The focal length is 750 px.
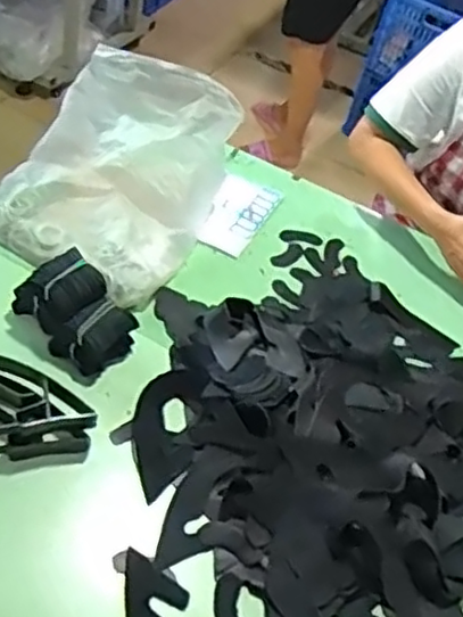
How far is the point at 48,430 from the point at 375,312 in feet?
1.844

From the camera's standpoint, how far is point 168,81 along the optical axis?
47.79 inches

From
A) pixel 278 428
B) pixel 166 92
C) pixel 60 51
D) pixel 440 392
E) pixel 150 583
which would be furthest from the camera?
pixel 60 51

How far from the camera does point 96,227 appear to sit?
114.4 cm

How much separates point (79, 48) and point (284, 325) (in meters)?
1.521

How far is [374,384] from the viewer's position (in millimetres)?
1064

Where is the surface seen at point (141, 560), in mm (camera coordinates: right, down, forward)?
(-100, 277, 859)

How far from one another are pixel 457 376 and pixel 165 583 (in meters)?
0.549

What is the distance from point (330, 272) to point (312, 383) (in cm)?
31.1

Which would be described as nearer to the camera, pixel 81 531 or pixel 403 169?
pixel 81 531

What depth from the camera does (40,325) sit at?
3.287 feet

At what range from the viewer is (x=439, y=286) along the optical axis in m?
1.318

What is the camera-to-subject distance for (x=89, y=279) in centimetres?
99.3

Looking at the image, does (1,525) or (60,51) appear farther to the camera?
(60,51)

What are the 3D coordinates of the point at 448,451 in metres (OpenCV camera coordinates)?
(0.286, 0.186, 1.040)

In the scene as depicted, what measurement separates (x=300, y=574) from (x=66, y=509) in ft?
0.897

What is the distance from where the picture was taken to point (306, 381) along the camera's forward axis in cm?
100.9

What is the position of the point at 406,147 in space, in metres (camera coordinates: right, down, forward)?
(0.309, -0.285, 1.334)

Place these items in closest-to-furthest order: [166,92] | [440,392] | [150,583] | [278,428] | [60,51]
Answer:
[150,583] → [278,428] → [440,392] → [166,92] → [60,51]

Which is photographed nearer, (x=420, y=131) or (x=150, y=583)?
(x=150, y=583)

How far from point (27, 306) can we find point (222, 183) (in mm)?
475

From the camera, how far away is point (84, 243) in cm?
112.1

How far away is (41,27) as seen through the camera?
8.339 ft
